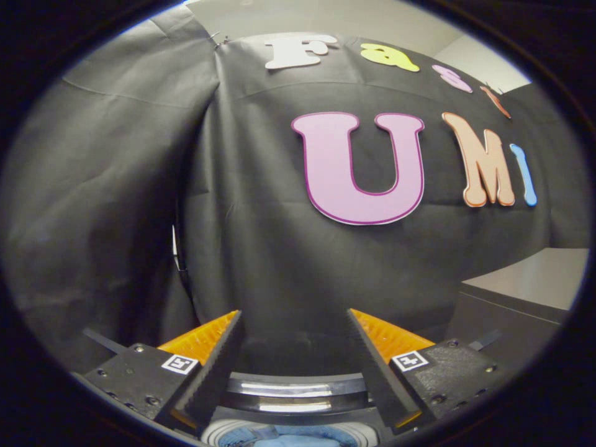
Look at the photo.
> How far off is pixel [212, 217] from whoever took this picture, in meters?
0.340 meters
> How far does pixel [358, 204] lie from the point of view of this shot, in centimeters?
31.5 centimeters
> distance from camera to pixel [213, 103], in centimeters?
36.2 centimeters
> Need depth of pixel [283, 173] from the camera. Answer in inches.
13.3 inches
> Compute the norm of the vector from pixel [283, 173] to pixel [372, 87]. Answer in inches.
12.1 inches
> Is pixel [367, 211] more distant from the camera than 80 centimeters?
no
